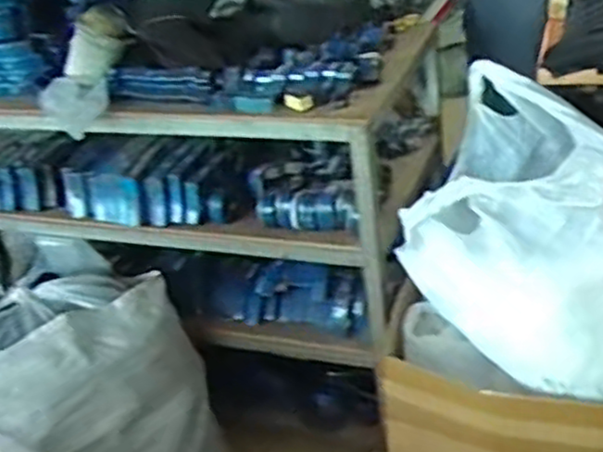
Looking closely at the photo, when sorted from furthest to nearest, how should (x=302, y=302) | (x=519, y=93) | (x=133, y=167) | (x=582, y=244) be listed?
(x=302, y=302) → (x=133, y=167) → (x=519, y=93) → (x=582, y=244)

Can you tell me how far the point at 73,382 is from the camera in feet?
4.932

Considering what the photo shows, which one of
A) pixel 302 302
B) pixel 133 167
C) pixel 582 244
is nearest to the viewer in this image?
pixel 582 244

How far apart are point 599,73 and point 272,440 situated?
1082mm

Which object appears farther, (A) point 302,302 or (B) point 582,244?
(A) point 302,302

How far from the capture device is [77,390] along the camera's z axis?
59.79 inches

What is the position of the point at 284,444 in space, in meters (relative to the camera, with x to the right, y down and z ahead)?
(-0.039, 0.514, 1.747)

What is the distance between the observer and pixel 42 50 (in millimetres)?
1529

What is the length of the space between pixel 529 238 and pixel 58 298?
0.988 metres

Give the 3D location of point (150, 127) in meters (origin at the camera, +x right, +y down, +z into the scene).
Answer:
(-0.317, -0.207, 1.585)

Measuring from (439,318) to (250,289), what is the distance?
0.516 meters

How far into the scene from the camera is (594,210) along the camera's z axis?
4.024ft

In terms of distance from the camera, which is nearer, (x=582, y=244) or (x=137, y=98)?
(x=582, y=244)

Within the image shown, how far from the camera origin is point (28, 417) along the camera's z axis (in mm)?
1512

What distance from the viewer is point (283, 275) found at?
176.4 cm

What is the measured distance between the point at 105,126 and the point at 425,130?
31.68 inches

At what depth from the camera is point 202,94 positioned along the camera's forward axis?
149.9cm

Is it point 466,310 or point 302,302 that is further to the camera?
point 302,302

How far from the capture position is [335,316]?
1.753 meters

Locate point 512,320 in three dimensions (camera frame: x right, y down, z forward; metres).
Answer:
(0.402, 0.181, 1.390)

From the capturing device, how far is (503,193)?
127.2cm

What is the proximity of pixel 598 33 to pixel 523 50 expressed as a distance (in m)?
0.424

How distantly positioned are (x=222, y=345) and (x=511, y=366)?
68.6 centimetres
